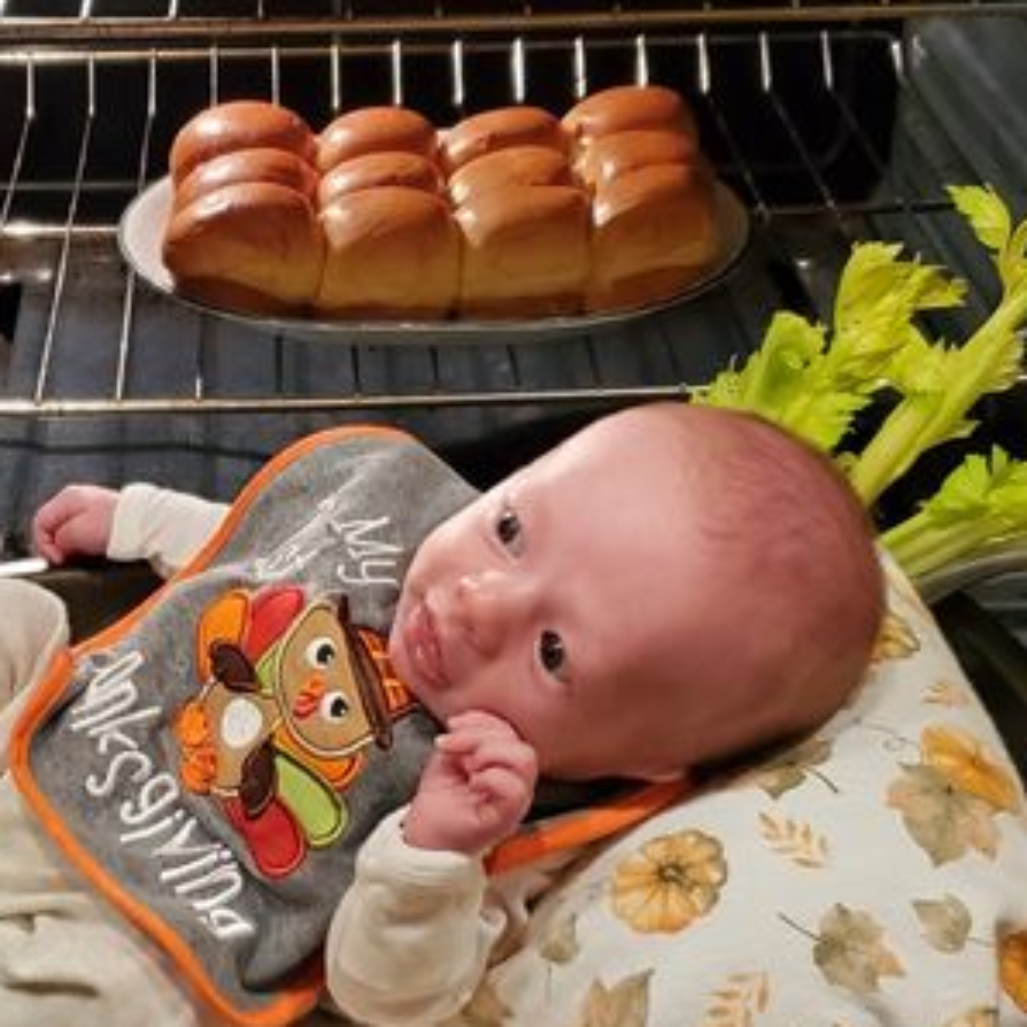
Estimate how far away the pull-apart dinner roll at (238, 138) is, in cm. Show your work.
Opposite edges: (169, 153), (313, 132)
Real size: about 9.5 cm
Apparent size = sqrt((313 - 169)^2 + (153 - 132)^2) = 146 px
Focal length: about 2400 px
Depth = focal length * real size / apparent size = 2400 * 9.5 / 146 = 156.2 cm
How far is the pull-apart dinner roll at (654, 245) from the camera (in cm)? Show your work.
Opposite edges: (652, 165), (652, 305)
Real size: about 9.1 cm
Apparent size = 305 - 165 = 140 px
Depth = focal length * real size / apparent size = 2400 * 9.1 / 140 = 156.0 cm
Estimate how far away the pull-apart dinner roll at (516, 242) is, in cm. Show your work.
Opposite edges: (462, 250), (592, 250)
Real size: about 8.4 cm
Apparent size = 592 - 462 = 130 px
Depth = focal length * real size / apparent size = 2400 * 8.4 / 130 = 155.1 cm
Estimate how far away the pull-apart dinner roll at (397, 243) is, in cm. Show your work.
Opposite edges: (322, 252), (461, 252)
Real size: about 8.8 cm
Apparent size = 461 - 322 = 139 px
Depth = focal length * real size / apparent size = 2400 * 8.8 / 139 = 151.9 cm
